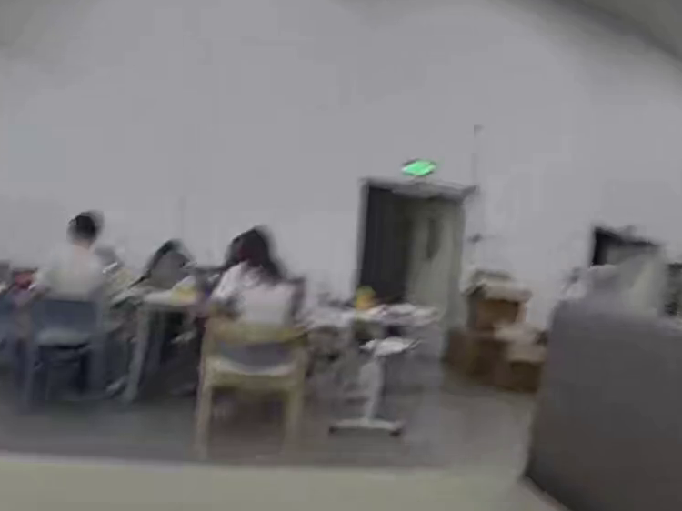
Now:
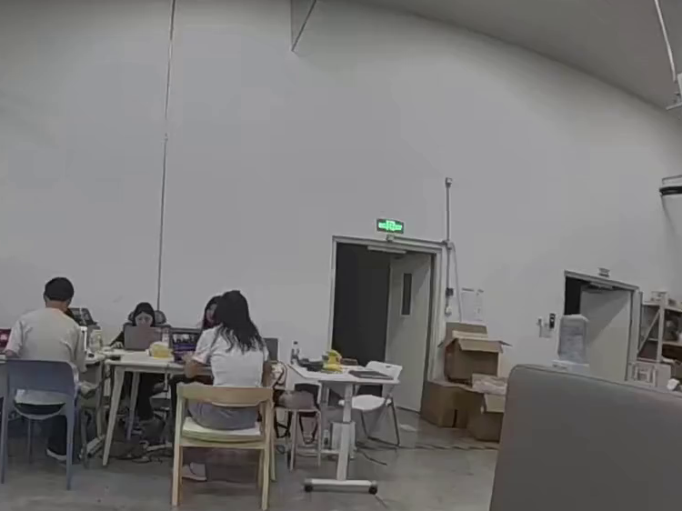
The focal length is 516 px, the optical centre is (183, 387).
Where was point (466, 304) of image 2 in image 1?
[491, 251]
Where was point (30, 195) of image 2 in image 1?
[51, 135]
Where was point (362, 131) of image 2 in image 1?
[390, 74]
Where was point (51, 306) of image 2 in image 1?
[75, 244]
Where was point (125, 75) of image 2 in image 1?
[147, 15]
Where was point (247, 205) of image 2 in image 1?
[273, 145]
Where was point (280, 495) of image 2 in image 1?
[305, 436]
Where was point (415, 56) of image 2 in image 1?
[444, 1]
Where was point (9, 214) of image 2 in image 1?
[30, 155]
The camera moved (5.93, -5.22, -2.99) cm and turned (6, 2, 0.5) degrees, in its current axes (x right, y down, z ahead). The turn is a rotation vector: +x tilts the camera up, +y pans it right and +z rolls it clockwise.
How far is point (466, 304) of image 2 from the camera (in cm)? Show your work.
Same point in image 1: (491, 251)
Lens distortion: too large to triangulate
Depth by eye ≈ 609.5 cm
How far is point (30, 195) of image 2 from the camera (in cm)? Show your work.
Same point in image 1: (51, 135)
Lens distortion: too large to triangulate
Depth by eye ≈ 573.0 cm
